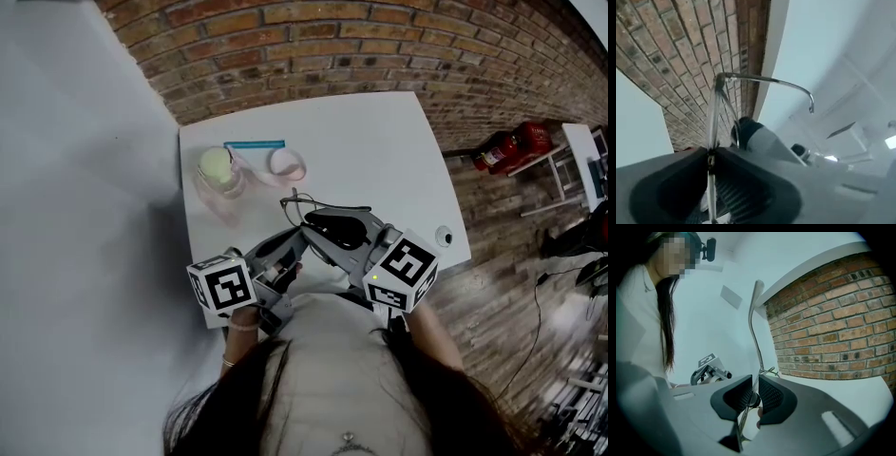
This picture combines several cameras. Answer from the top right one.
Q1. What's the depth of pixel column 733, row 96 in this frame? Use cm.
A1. approx. 114.1 cm

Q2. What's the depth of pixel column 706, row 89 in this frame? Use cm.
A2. approx. 80.3 cm

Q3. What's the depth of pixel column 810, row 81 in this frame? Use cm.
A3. approx. 153.8 cm

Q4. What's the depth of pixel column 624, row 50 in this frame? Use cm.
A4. approx. 27.4 cm

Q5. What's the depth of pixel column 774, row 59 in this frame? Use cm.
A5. approx. 76.6 cm

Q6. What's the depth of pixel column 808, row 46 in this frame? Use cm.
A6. approx. 80.9 cm

